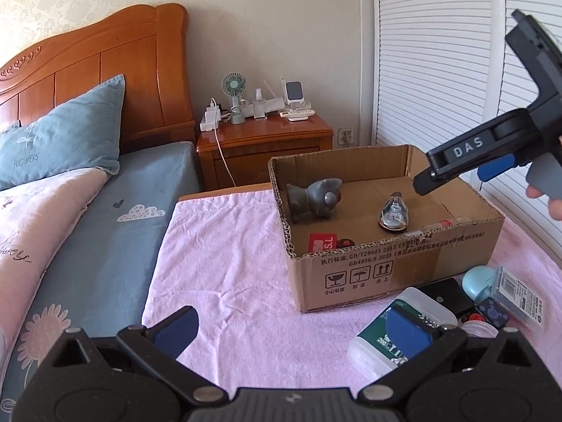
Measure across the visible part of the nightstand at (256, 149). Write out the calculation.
Real span ≈ 47.0 cm
Edges: (199, 161), (333, 134)
Apparent span = √((333 - 199)² + (161 - 134)²) = 137 px
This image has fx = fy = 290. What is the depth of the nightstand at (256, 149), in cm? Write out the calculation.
Distance = focal length · real span / apparent span = 290 · 47.0 / 137 = 99.5 cm
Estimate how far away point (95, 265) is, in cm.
48.6
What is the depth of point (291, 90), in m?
1.006
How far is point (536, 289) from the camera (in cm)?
27.5
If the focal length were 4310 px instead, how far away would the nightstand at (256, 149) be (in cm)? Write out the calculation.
Distance = focal length · real span / apparent span = 4310 · 47.0 / 137 = 1478.6 cm
